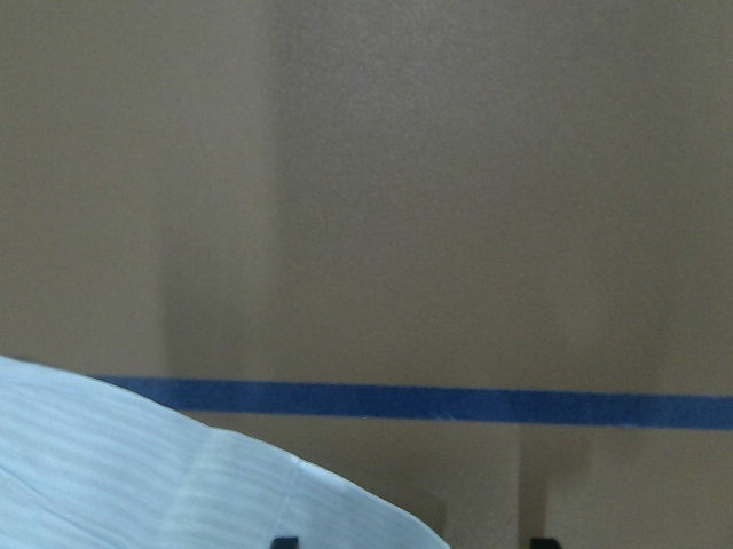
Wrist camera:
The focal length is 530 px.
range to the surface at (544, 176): 14.8cm.
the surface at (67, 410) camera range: 15.9cm.
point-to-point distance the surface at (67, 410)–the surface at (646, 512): 17.4cm.
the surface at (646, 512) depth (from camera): 15.3cm.
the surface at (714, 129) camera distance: 14.4cm.
